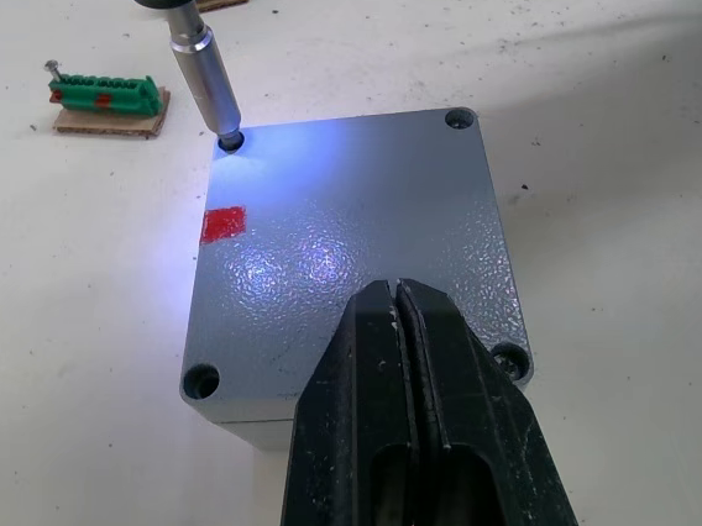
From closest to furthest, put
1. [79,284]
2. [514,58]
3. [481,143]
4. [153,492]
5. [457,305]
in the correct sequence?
[457,305], [481,143], [153,492], [79,284], [514,58]

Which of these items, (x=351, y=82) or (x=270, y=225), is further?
(x=351, y=82)

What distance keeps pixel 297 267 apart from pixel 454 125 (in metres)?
0.06

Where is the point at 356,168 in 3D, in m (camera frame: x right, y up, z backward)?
(0.001, 0.025, -0.127)

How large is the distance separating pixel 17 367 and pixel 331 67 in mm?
179

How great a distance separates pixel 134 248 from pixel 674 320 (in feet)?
0.63

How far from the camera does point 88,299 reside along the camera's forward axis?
7.05 inches

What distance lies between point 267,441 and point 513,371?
0.220 feet

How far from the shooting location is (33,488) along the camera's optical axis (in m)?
0.15

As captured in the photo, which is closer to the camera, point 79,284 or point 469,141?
point 469,141

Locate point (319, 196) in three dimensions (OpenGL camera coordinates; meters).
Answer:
(-0.008, 0.017, -0.122)

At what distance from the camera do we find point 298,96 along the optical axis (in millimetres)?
221

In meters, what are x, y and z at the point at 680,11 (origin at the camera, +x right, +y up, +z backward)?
(0.156, 0.119, -0.228)

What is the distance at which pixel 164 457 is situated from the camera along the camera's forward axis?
14.9 centimetres

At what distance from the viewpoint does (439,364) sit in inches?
2.68

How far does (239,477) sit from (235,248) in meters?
0.07

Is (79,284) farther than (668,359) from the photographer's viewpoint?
Yes

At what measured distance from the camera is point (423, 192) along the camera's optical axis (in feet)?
0.39

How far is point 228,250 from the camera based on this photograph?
0.12 m

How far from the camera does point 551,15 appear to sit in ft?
0.77

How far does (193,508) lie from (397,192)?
10.8 centimetres

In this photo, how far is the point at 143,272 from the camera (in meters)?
0.18

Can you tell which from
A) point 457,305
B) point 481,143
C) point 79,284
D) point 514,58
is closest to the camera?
point 457,305
